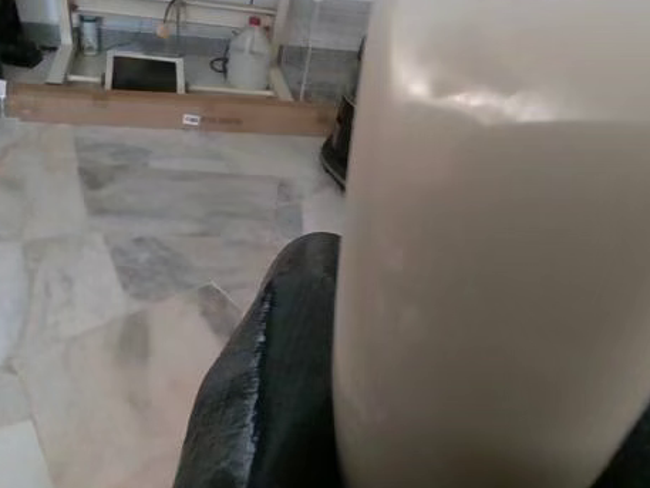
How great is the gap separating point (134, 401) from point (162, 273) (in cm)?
32.2

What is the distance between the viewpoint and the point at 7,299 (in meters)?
1.08

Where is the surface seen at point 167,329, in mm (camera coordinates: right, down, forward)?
(-301, 163, 1097)

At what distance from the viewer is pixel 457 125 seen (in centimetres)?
5.3

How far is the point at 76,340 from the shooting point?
1.04m

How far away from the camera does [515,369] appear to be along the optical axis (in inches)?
2.44

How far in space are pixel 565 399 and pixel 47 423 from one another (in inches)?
39.37

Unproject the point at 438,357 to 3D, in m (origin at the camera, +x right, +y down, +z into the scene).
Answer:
(0.012, 0.012, 0.063)

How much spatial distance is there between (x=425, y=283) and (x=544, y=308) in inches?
0.46

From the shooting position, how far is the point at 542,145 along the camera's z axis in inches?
2.02

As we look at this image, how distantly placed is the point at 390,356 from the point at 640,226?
28 millimetres

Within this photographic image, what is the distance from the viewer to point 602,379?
0.06 metres

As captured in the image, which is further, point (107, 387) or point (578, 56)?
point (107, 387)

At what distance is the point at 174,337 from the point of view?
3.558ft

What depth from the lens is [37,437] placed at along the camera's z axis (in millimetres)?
886

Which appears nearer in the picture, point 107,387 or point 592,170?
point 592,170

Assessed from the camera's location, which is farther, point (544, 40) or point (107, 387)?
point (107, 387)

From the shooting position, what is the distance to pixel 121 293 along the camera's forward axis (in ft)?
3.77

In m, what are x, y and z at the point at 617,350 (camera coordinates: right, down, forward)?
(0.030, 0.011, 0.061)
